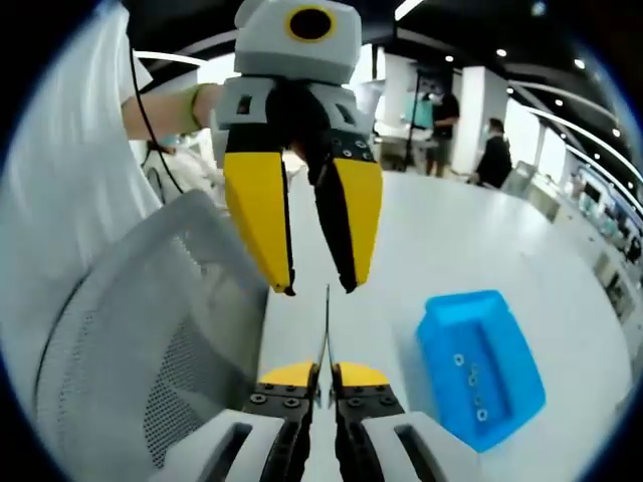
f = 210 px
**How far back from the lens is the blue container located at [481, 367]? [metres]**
Approx. 0.180 m.

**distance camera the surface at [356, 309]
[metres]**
Approx. 0.258 m.

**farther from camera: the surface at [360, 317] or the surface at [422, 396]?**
The surface at [360, 317].

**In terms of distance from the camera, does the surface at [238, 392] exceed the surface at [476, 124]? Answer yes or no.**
No.

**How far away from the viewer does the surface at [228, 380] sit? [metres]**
Approx. 0.185 m.

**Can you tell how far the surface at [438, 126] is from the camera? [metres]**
Approx. 1.742 m.

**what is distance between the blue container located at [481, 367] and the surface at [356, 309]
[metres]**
Approx. 0.182 m.

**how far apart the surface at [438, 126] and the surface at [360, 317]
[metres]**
Approx. 2.432 m.

